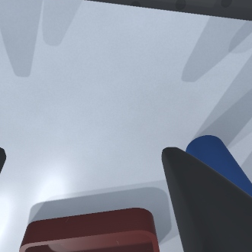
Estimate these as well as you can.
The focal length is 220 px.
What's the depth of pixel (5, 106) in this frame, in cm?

10.9

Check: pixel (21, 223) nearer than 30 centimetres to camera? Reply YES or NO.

YES

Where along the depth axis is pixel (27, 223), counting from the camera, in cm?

16.7

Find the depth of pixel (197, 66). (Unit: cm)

10.4

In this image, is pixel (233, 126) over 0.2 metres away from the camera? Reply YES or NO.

NO

